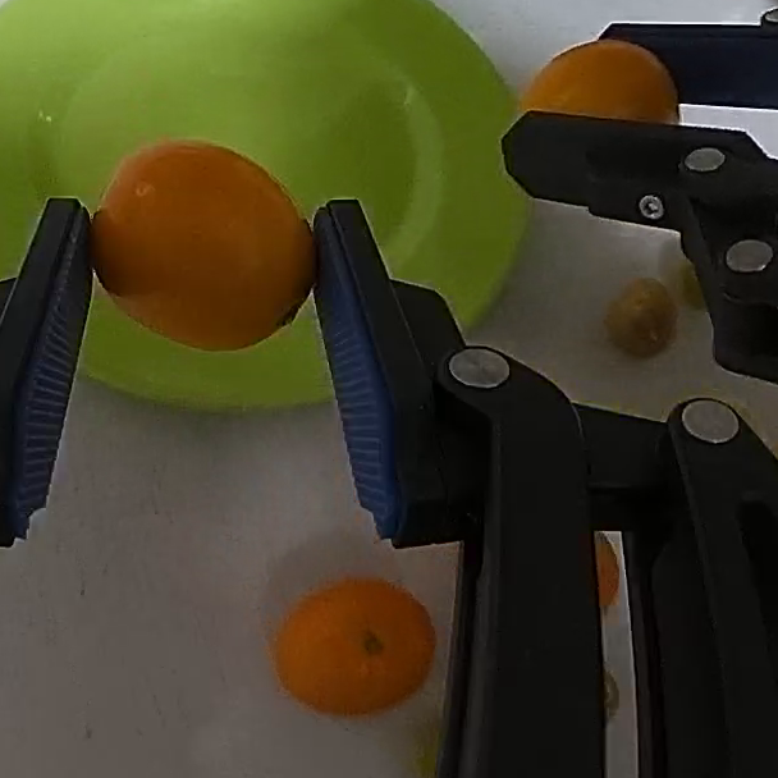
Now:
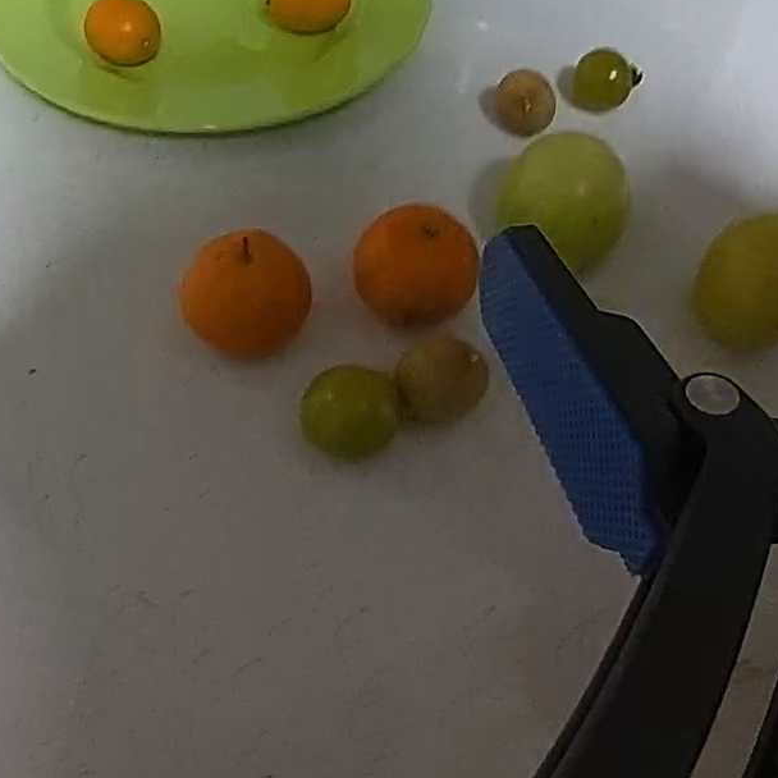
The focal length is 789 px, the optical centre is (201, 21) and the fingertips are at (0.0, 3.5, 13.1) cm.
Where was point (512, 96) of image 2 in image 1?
[635, 321]
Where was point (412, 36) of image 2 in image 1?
[514, 221]
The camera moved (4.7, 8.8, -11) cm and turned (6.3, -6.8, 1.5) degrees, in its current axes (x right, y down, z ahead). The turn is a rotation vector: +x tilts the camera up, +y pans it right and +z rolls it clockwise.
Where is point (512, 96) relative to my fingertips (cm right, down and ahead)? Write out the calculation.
Match in image 1: (635, 321)
Lens distortion: too large to triangulate
Depth ≈ 30.5 cm
Right of the camera ≈ 12.8 cm
Down from the camera ≈ 3.1 cm
Offset = (right, down, depth) − fingertips = (12.8, 3.1, 30.5) − (0.0, 3.5, 13.1) = (12.8, -0.4, 17.4) cm
Would closing now pinch that exact spot? no
